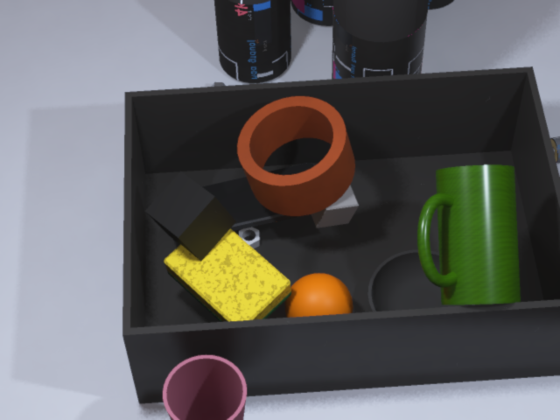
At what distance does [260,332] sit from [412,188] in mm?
287

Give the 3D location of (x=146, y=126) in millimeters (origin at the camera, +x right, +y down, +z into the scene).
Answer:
(-127, -79, 1197)

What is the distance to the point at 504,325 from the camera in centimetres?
104.0

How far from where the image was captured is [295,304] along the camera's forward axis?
110.5 cm

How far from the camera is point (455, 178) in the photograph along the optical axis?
1.03m

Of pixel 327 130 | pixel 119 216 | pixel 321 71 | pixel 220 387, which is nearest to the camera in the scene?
pixel 220 387

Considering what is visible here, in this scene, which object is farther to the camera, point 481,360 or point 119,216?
point 119,216

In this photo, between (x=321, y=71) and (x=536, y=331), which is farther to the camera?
(x=321, y=71)

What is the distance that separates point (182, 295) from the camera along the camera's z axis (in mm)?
1172

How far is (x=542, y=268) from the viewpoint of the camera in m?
1.16

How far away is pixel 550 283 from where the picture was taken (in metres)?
1.13

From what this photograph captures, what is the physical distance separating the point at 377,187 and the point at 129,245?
290 mm

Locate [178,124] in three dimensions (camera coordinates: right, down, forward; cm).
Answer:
(-9.6, -8.1, 119.8)

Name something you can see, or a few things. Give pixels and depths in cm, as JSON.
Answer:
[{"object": "mug", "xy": [472, 235], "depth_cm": 101.7}, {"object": "nut", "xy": [250, 233], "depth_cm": 120.6}]

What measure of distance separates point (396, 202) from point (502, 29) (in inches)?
10.47

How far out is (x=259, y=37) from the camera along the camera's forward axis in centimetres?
126.4

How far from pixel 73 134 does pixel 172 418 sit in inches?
16.08

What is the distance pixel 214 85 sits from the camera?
1306mm
